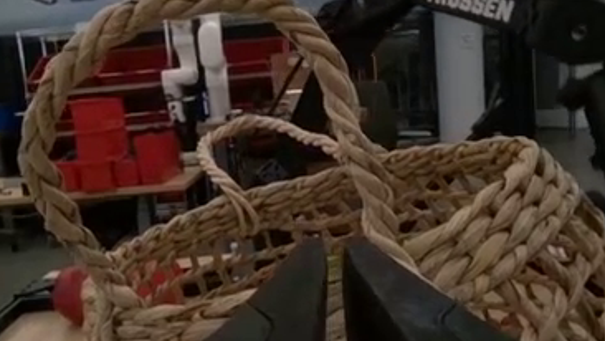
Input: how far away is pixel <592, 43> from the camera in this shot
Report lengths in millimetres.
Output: Roughly 455 millimetres
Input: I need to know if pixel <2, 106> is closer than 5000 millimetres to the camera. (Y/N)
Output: Y
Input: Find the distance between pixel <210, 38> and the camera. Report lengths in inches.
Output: Roughly 85 inches
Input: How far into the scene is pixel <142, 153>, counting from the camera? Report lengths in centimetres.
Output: Roughly 216 centimetres
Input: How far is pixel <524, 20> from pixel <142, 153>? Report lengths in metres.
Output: Roughly 1.88 metres
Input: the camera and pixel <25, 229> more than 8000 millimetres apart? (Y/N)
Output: N
